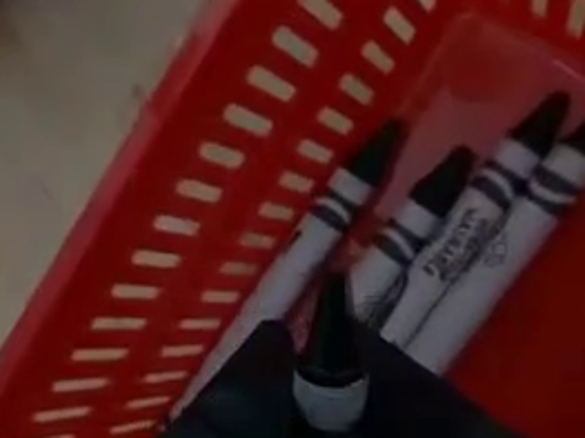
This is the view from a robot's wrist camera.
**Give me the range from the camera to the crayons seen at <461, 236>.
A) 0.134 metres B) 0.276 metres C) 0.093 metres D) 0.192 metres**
A) 0.134 metres

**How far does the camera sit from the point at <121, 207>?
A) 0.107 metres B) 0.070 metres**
A) 0.107 metres

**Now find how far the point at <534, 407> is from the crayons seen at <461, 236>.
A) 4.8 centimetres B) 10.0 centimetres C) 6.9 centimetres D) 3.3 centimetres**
D) 3.3 centimetres

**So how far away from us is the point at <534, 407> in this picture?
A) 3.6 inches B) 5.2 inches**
B) 5.2 inches

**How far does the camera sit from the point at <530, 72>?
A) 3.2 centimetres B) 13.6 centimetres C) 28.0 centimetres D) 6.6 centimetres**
B) 13.6 centimetres

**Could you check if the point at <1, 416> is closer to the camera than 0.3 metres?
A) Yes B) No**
A) Yes

